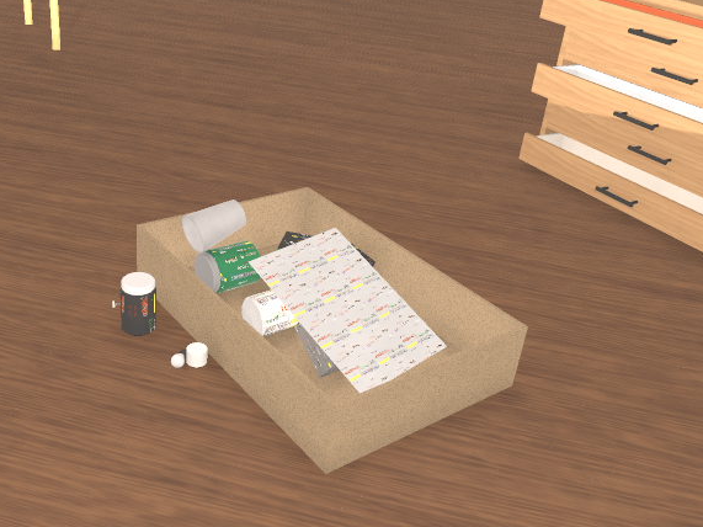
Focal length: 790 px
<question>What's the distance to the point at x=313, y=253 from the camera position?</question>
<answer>~1.39 m</answer>
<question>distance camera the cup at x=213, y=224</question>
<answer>~1.45 m</answer>
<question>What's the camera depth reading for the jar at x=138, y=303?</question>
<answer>~1.32 m</answer>
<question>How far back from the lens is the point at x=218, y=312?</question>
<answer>~1.28 m</answer>
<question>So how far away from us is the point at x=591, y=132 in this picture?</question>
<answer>~2.16 m</answer>
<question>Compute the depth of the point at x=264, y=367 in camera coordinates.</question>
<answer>~1.20 m</answer>
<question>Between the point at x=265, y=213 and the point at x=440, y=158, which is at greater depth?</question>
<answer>the point at x=440, y=158</answer>
